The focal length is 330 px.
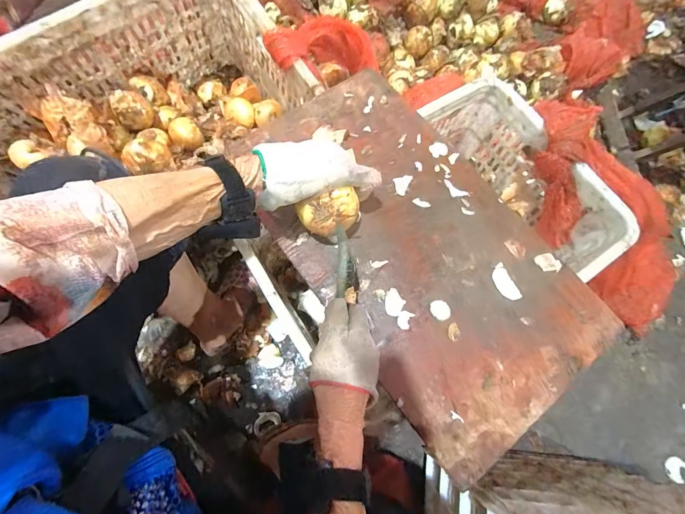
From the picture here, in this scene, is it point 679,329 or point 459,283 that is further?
point 679,329

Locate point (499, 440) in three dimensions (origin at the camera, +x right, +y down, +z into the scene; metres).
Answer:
(0.184, 0.214, 0.382)

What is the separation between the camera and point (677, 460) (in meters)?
0.658

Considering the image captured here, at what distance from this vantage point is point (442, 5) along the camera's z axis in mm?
856

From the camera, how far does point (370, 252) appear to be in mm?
444

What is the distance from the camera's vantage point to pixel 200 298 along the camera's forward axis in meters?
0.528

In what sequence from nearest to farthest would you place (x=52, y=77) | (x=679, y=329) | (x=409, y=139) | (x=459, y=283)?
(x=459, y=283) → (x=409, y=139) → (x=52, y=77) → (x=679, y=329)

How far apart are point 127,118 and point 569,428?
3.404 ft

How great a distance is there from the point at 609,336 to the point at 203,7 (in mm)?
868

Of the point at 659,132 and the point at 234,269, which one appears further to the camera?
the point at 659,132

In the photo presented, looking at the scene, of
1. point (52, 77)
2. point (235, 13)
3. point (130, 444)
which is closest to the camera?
point (130, 444)

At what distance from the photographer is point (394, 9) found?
87.5 centimetres

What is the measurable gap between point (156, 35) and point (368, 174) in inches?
21.14

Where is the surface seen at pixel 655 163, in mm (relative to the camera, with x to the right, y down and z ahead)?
(815, -244, 852)

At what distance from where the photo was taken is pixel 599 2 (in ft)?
3.253

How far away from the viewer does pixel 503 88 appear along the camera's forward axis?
1.864 ft

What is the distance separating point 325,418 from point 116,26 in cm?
68.8

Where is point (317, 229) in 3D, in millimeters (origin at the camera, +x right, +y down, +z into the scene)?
(-30, -33, 399)

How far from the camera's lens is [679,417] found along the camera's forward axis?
2.244 feet

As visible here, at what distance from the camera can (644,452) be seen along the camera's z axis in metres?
0.659

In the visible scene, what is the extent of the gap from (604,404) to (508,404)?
18.94 inches

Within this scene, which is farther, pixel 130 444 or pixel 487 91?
pixel 487 91

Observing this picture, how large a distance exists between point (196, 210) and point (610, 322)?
0.516 m
